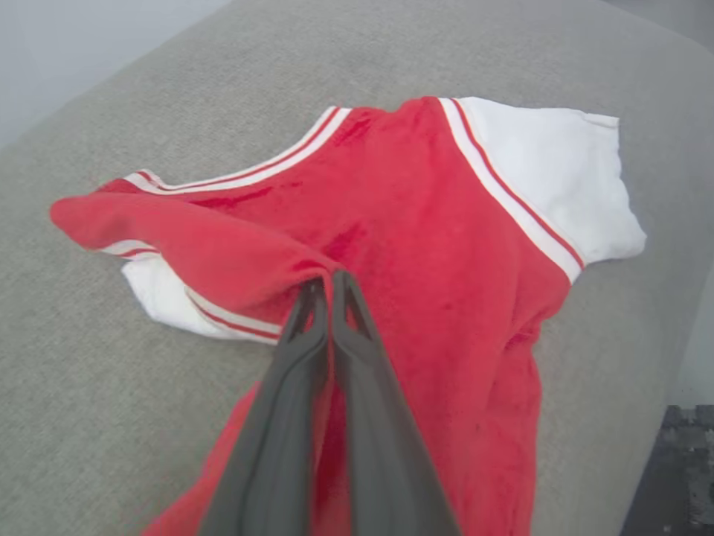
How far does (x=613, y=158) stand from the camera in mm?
254

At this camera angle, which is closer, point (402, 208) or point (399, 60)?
point (402, 208)

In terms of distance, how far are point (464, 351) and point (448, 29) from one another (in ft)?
0.99

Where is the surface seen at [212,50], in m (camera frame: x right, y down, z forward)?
(-0.136, -0.204, 0.327)

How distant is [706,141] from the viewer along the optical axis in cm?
27.5

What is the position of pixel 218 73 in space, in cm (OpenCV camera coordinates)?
(-12.0, -16.9, 30.4)

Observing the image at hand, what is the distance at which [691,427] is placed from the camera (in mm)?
357

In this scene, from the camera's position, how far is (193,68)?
0.31 meters

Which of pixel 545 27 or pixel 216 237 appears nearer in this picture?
pixel 216 237

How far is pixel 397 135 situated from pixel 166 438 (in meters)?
0.22

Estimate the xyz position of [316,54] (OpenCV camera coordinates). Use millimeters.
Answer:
(-36, -186, 309)

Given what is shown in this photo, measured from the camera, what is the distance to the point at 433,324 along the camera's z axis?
189 millimetres

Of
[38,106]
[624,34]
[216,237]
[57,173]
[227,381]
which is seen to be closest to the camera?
[216,237]

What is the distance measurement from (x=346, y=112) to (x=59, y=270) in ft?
0.70

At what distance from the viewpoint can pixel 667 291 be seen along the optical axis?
0.724ft

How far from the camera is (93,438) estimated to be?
17.1cm

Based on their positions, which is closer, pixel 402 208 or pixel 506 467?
pixel 506 467

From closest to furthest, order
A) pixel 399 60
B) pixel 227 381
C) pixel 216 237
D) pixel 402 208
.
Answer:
pixel 216 237 < pixel 227 381 < pixel 402 208 < pixel 399 60

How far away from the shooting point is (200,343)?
0.629 ft

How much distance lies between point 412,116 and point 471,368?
0.17m

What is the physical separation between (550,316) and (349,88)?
22.0cm

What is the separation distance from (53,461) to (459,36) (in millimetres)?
415

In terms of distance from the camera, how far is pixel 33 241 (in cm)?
22.6
